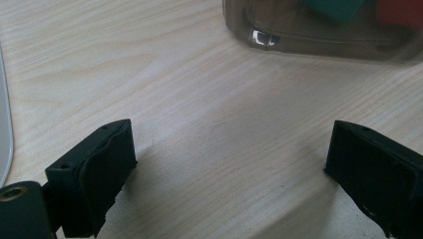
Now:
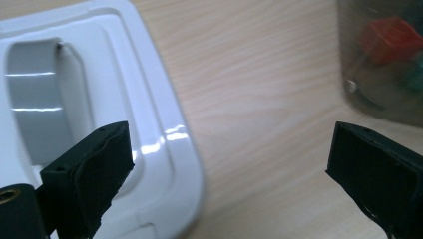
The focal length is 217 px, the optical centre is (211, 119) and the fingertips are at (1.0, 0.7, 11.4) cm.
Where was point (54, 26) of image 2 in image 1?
out of view
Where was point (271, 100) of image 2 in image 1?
[133, 46]
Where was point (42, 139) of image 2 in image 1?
out of view
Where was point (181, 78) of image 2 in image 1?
[15, 33]
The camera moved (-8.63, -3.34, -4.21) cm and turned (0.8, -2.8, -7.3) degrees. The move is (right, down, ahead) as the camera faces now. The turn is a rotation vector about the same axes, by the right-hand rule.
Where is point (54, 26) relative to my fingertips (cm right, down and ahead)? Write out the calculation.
Same point in image 1: out of view, so can't triangulate
Depth ≈ 20.3 cm
Right of the camera ≈ -14.9 cm
Down from the camera ≈ -8.8 cm
From the fingertips = (right, down, depth) - fingertips = (-14.9, -8.8, 20.3) - (1.0, 0.7, 11.4) = (-15.9, -9.5, 8.9) cm
Between the fingers? no
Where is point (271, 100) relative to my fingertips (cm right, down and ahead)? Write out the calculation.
Same point in image 1: (133, 46)
Lens distortion: small
Without the rotation = (133, 46) rotated by (-0.8, 2.8, 7.3) degrees = (155, 42)
Parallax in x = 155 - 271 = -116 px
Pixels from centre = 155 - 211 = -56 px
Depth = (focal length × move right - pixels from centre × move ahead) / parallax = (217 × (-8.63) - (-56) × (-4.21)) / (-116) = (-1872.71 - 235.76) / (-116) = -2108.47 / (-116) = 18.2 cm
Right of the camera = (x - centre x) × depth / focal length = (271 - 211) × 18.2 / 217 = 5.0 cm
Down from the camera = (y - centre y) × depth / focal length = (100 - 119) × 18.2 / 217 = -1.6 cm
From the fingertips = (right, down, depth) - fingertips = (5.0, -1.6, 18.2) - (1.0, 0.7, 11.4) = (4.0, -2.3, 6.8) cm
Between the fingers? no
